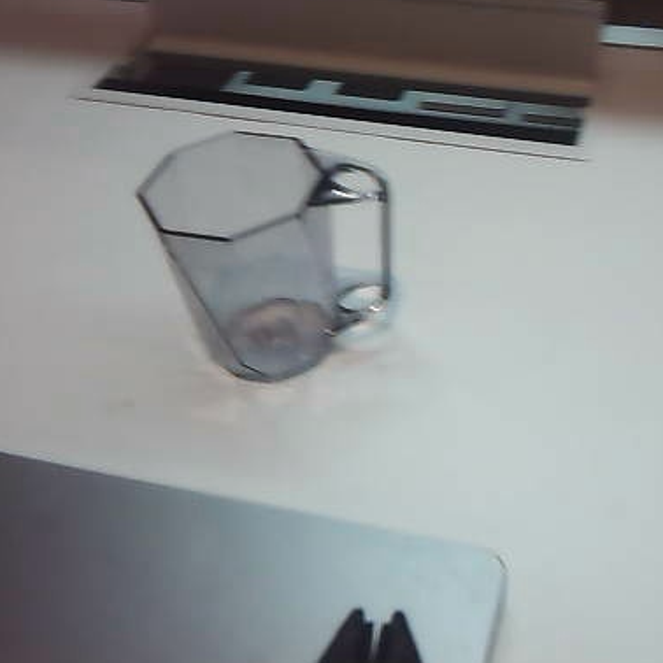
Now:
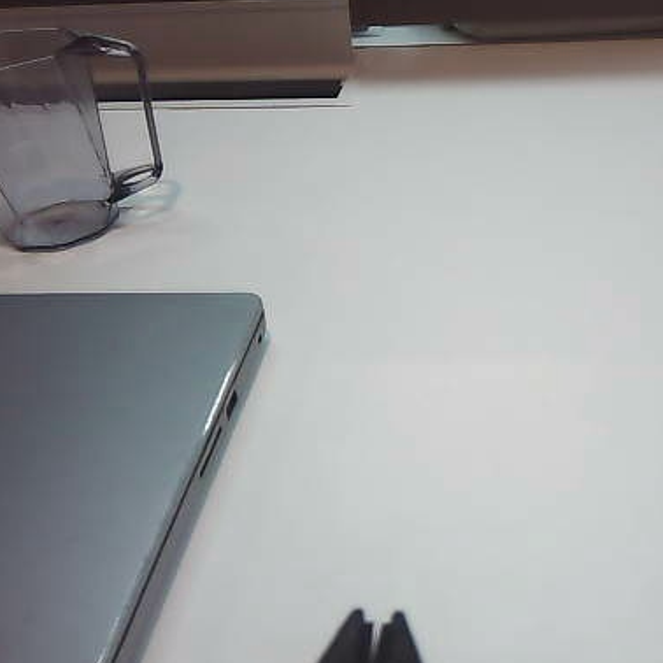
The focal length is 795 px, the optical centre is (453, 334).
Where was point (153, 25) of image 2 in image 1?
[374, 10]
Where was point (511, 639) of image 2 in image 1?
out of view
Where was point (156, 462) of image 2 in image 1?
out of view
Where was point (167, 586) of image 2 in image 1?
out of view
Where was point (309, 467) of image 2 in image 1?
out of view
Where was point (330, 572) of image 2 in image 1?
out of view
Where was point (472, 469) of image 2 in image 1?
out of view
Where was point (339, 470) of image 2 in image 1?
out of view
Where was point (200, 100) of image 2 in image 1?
[421, 124]
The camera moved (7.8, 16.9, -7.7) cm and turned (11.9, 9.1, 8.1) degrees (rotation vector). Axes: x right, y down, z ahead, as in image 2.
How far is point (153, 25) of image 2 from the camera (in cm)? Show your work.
Same point in image 1: (374, 10)
Lens distortion: small
Corrected for the turn = (374, 10) rotated by (-11.9, -9.1, -8.1) degrees = (219, 205)
Disparity in y = 205 - 25 = 180 px
Pixels from centre = 205 - 334 = -129 px
Depth = (focal length * move down - pixels from centre * move ahead) / disparity = (795 * 16.9 - (-129) * (-7.7)) / 180 = (13435.5 - 993.3) / 180 = 12442.2 / 180 = 69.1 cm
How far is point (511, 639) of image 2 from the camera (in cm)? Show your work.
Same point in image 1: out of view, so can't triangulate
Depth ≈ 23.9 cm
